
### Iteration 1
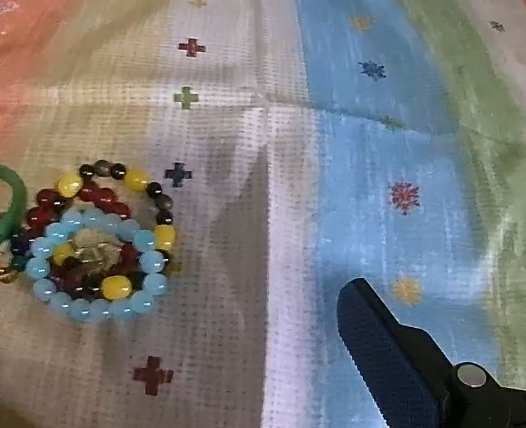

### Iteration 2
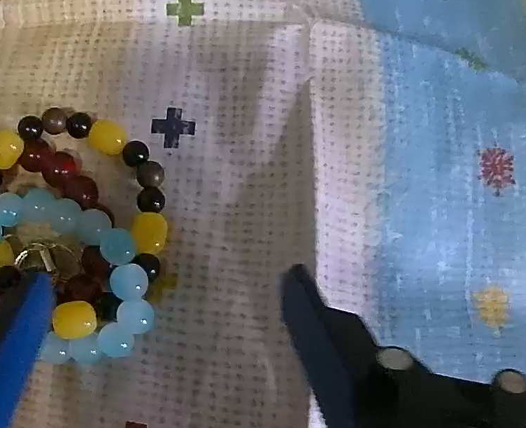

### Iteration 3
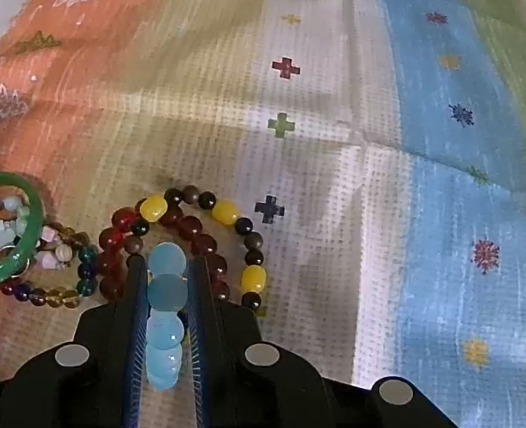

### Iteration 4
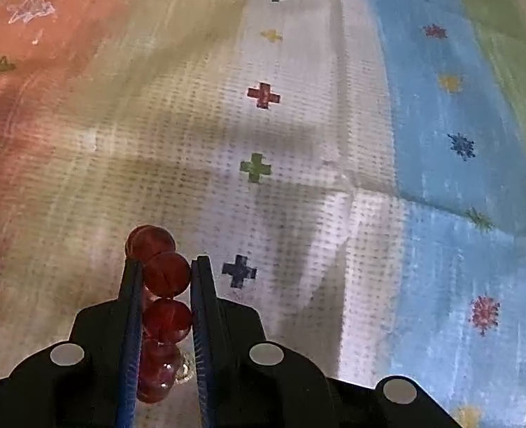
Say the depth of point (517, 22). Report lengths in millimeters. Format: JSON {"result_mm": 386}
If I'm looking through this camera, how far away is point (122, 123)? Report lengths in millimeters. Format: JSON {"result_mm": 234}
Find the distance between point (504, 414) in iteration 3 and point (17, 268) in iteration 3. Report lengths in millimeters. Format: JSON {"result_mm": 284}
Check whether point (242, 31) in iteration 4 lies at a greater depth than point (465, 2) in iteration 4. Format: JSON {"result": false}
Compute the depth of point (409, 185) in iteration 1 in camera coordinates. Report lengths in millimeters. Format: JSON {"result_mm": 267}
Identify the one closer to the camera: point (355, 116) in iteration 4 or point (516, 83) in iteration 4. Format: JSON {"result": "point (355, 116) in iteration 4"}
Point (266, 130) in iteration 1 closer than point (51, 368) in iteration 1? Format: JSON {"result": false}
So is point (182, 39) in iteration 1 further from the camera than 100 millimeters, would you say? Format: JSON {"result": true}
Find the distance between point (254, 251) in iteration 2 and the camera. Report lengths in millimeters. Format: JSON {"result_mm": 146}
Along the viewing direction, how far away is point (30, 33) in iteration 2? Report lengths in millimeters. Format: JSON {"result_mm": 162}
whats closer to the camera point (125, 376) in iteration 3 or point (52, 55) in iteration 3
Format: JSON {"result": "point (125, 376) in iteration 3"}
